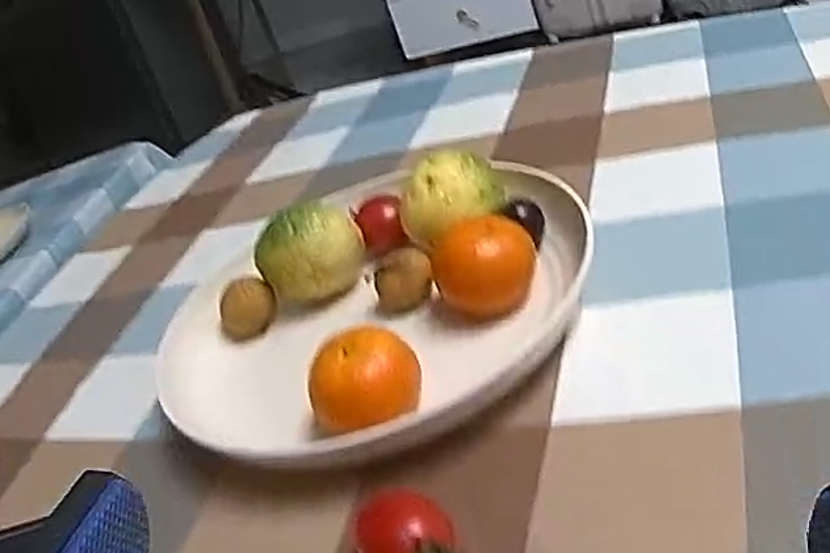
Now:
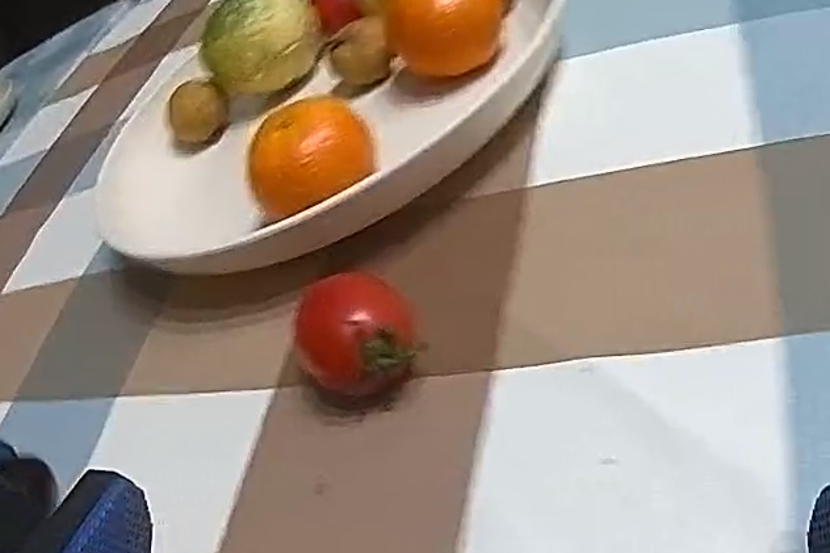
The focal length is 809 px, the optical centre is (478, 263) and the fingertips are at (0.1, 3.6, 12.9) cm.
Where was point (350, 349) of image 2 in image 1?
out of view
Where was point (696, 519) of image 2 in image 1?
out of view
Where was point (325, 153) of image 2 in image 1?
[382, 381]
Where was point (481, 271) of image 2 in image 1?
[510, 495]
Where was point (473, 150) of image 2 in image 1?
[507, 389]
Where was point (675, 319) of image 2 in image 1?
[666, 548]
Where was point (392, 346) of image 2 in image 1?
out of view
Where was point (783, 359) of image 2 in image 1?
out of view
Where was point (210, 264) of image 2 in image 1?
[272, 461]
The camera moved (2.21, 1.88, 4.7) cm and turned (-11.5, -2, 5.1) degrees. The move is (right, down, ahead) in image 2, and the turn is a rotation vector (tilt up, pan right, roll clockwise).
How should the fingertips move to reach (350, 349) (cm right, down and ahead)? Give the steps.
In image 1: out of view, so can't triangulate
Depth by eye ≈ 18.4 cm
Right of the camera = (x − centre x) × depth / focal length = (350 − 478) × 18.4 / 809 = -2.9 cm
Down from the camera = (y − centre y) × depth / focal length = (349 − 263) × 18.4 / 809 = 2.0 cm
Offset = (right, down, depth) − fingertips = (-2.9, 2.0, 18.4) − (0.1, 3.6, 12.9) = (-3.0, -1.6, 5.5) cm
Would closing now pinch that exact spot? no
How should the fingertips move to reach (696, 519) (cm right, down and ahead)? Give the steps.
In image 1: out of view, so can't triangulate
Depth by eye ≈ 14.3 cm
Right of the camera ≈ 4.1 cm
Down from the camera ≈ 4.8 cm
Offset = (right, down, depth) − fingertips = (4.1, 4.8, 14.3) − (0.1, 3.6, 12.9) = (4.0, 1.2, 1.4) cm
Would closing now pinch that exact spot? maybe
